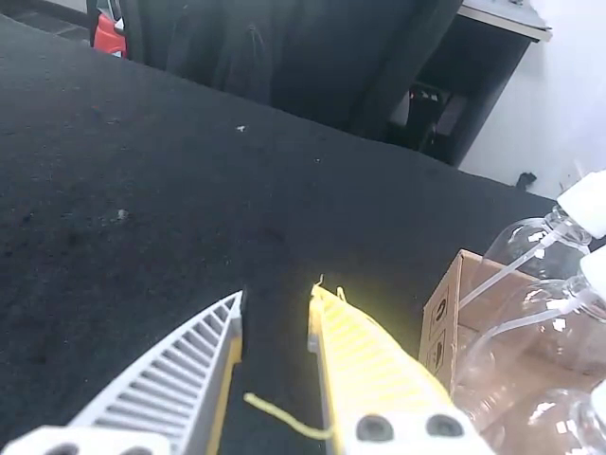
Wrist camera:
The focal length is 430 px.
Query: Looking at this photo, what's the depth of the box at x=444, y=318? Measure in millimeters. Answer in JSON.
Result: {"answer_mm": 232}
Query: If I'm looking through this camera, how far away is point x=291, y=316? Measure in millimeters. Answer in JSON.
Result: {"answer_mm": 250}
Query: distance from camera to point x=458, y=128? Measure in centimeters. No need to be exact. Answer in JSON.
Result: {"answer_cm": 158}
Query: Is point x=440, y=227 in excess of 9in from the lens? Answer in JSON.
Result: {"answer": true}
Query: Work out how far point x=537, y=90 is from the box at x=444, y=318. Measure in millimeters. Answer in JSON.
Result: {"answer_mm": 1658}
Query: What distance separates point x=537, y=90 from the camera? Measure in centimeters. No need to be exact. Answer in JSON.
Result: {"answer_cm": 158}
